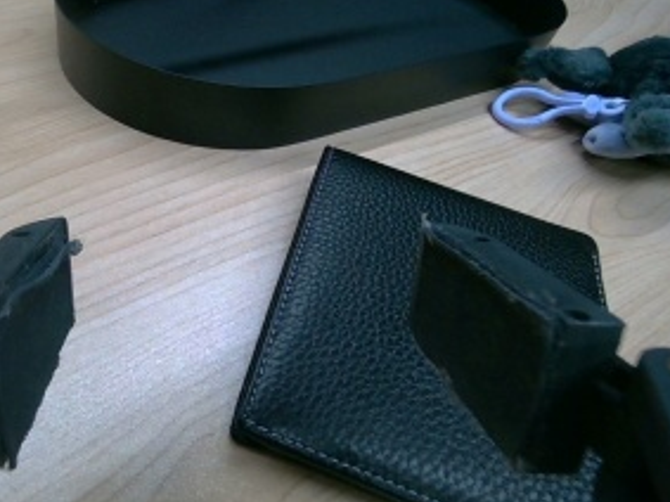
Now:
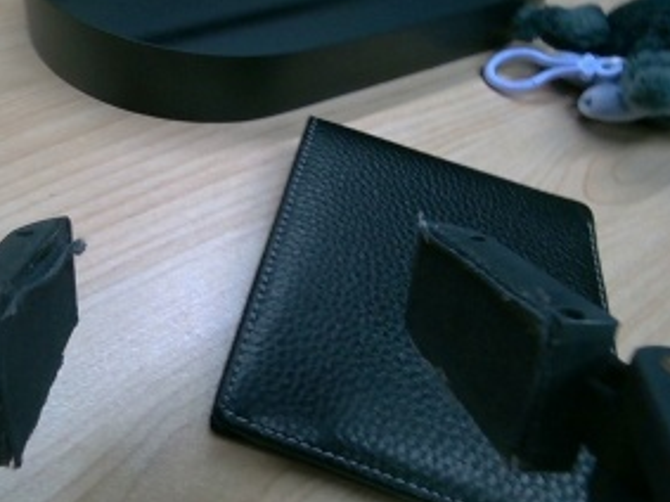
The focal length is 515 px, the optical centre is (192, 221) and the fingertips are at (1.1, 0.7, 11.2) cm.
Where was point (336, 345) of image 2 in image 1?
[351, 361]
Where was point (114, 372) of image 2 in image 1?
[140, 382]
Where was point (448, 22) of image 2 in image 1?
[458, 61]
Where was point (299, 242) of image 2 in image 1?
[316, 264]
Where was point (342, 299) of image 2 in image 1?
[357, 318]
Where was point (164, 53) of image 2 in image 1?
[187, 82]
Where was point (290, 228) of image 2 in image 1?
[307, 250]
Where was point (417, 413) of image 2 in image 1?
[430, 428]
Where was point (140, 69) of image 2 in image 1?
[165, 97]
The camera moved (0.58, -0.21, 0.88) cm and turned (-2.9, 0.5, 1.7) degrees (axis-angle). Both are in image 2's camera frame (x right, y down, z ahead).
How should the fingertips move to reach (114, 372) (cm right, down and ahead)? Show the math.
In image 1: (140, 382)
Lens distortion: small
With the camera's turn undone = (140, 382) rotated by (2.9, -0.5, -1.7) degrees = (141, 355)
Parallax in x = 141 - 114 = 27 px
Pixels from centre = 141 - 192 = -51 px
Depth = (focal length * move right - pixels from centre * move ahead) / parallax = (515 * 0.58 - (-51) * 0.88) / 27 = (298.7 - (-44.88)) / 27 = 343.58 / 27 = 12.7 cm
Right of the camera = (x - centre x) * depth / focal length = (114 - 192) * 12.7 / 515 = -1.9 cm
Down from the camera = (y - centre y) * depth / focal length = (372 - 221) * 12.7 / 515 = 3.7 cm
From the fingertips = (right, down, depth) - fingertips = (-1.9, 3.7, 12.7) - (1.1, 0.7, 11.2) = (-3.0, 3.0, 1.5) cm
If I closed now, would that point be between the fingertips? no
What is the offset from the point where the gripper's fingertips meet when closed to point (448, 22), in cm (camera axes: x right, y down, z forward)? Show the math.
In image 1: (458, 61)
Lens distortion: small
With the camera's turn undone = (458, 61) rotated by (2.9, -0.5, -1.7) degrees = (452, 25)
Parallax in x = 452 - 448 = 4 px, too small to triangulate
Depth ≈ 22.4 cm
Right of the camera ≈ 11.3 cm
Down from the camera ≈ -8.8 cm
From the fingertips = (right, down, depth) - fingertips = (11.3, -8.8, 22.4) - (1.1, 0.7, 11.2) = (10.2, -9.5, 11.2) cm
If I closed now, would that point be between the fingertips? no
